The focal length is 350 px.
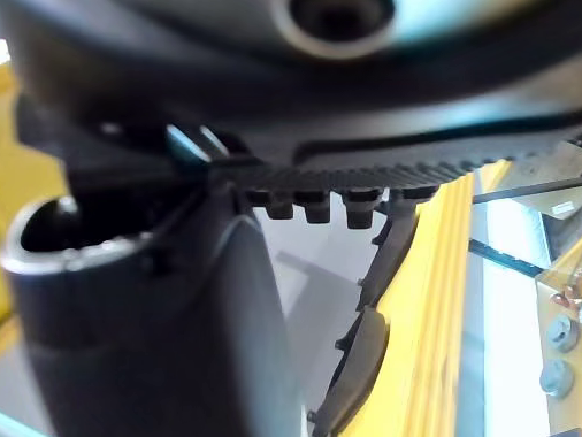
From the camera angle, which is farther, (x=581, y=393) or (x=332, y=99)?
(x=581, y=393)

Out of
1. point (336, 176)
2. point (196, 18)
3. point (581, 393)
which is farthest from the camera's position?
point (581, 393)

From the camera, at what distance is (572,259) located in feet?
2.838

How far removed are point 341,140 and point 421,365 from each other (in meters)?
0.292

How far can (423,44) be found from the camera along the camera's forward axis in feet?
0.157

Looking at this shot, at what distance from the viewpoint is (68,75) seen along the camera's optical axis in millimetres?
55

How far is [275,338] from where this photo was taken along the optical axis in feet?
0.236

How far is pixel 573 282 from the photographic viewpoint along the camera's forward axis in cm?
81.9

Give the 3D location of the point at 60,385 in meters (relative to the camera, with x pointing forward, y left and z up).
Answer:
(0.051, 0.034, -0.025)

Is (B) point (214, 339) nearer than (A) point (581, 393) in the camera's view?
Yes

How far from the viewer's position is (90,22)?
51 millimetres

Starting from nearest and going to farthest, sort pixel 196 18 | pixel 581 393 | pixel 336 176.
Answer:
pixel 196 18 < pixel 336 176 < pixel 581 393

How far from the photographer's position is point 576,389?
0.664m

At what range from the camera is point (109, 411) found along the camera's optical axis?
0.051 meters

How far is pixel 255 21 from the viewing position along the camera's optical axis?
4.8 cm

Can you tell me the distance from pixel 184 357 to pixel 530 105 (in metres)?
0.064

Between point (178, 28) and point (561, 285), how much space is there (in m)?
1.092

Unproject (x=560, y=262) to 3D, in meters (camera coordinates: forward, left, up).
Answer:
(0.905, -0.731, -0.120)

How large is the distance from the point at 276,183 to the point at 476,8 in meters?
0.046

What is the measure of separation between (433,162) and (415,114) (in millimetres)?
15

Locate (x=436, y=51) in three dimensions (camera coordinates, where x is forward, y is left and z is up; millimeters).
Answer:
(48, -20, 22)

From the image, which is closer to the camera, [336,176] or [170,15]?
[170,15]

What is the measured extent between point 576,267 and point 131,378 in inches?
42.71
